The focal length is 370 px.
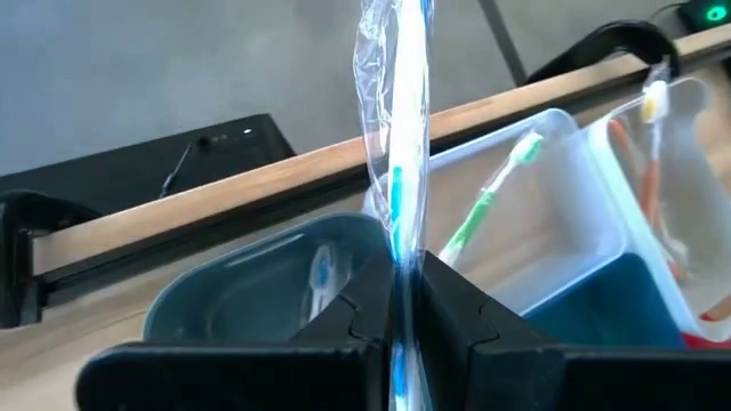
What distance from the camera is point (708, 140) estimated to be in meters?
0.43

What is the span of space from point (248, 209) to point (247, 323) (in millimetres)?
82

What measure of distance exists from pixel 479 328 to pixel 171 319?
0.18m

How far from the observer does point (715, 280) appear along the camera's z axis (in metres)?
0.35

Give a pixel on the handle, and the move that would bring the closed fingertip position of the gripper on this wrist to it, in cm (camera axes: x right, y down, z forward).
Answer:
(398, 233), offset (-0.3, -1.3, -2.4)

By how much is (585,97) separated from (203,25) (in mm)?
1189

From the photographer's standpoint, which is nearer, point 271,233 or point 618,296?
point 271,233

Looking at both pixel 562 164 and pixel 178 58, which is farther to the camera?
pixel 178 58

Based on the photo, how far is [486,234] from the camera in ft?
1.07

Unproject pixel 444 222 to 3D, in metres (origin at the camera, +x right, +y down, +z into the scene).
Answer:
(0.066, 0.012, 0.320)

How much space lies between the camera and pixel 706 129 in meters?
0.43

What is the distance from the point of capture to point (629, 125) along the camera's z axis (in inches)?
12.62

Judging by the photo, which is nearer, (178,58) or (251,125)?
(251,125)

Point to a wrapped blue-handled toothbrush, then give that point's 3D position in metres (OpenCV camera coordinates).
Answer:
(398, 136), at (0.007, -0.017, 0.087)

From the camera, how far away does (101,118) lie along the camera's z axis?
1.05 metres

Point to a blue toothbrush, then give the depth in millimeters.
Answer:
(322, 277), 262 millimeters

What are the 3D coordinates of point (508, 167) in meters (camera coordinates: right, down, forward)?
(0.120, -0.035, 0.313)

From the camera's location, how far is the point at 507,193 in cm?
33.9

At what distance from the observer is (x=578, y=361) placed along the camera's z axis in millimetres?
35

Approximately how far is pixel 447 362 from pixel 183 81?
127.7cm
